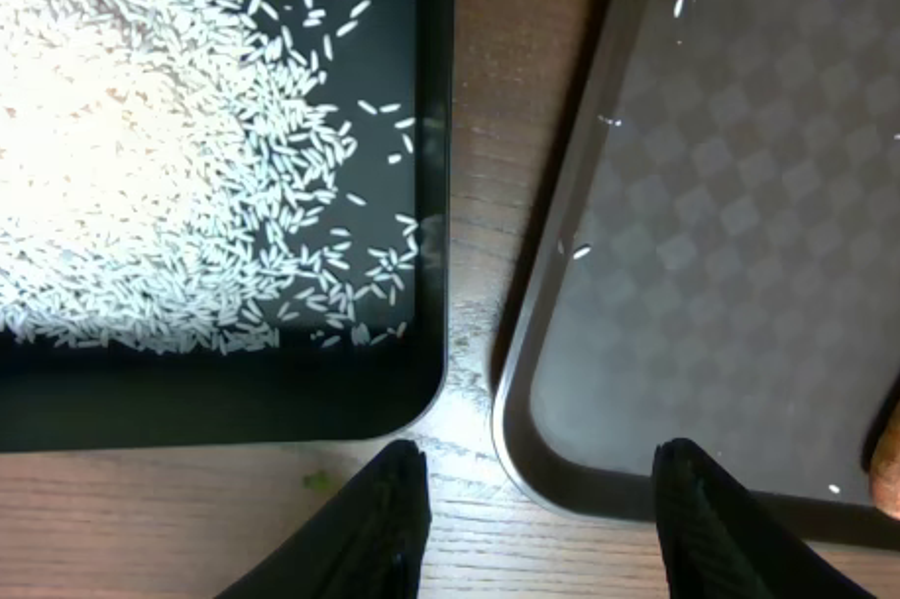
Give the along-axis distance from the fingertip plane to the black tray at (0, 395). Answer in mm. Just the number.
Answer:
81
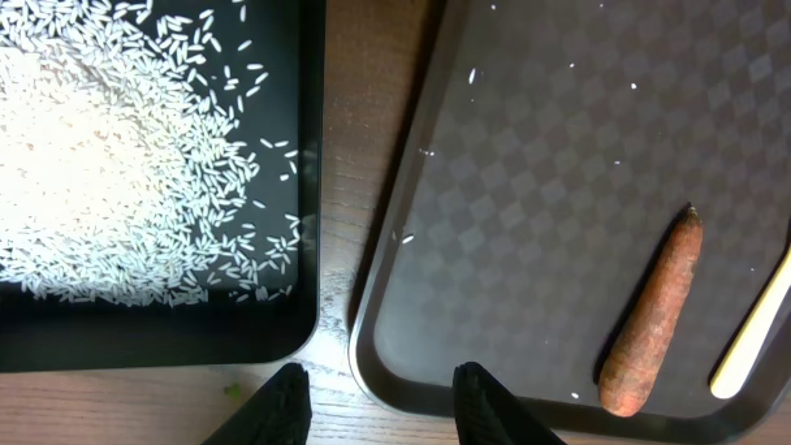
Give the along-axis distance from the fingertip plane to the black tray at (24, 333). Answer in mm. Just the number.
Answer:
82
